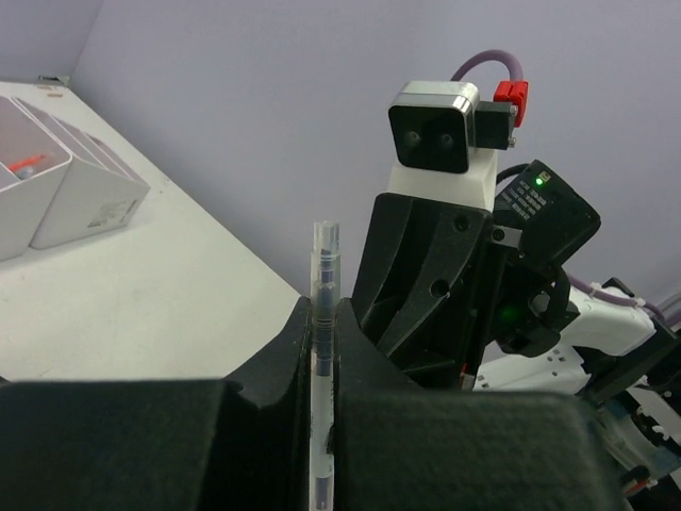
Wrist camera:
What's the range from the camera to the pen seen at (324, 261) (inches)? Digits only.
5.2

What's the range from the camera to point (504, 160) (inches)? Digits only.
25.4

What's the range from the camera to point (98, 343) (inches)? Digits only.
16.8

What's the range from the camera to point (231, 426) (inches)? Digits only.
1.6

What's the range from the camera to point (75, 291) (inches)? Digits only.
17.8

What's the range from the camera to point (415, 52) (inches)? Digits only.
24.8

